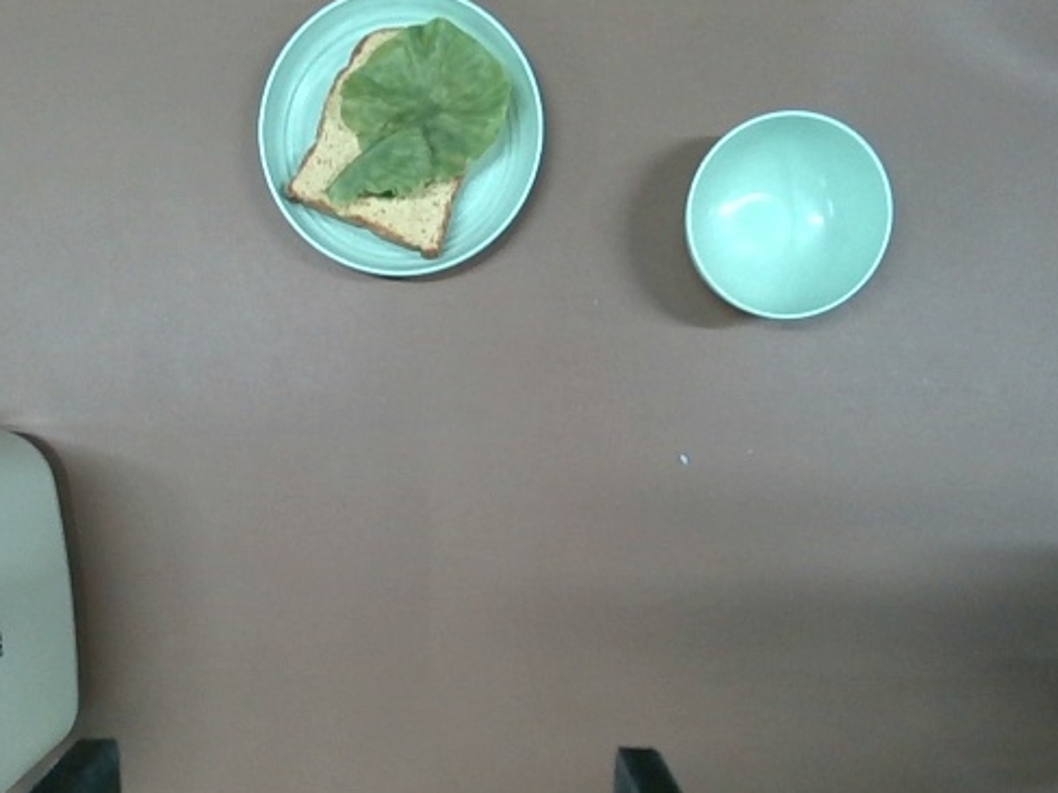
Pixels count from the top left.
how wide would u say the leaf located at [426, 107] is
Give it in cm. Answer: 10.1 cm
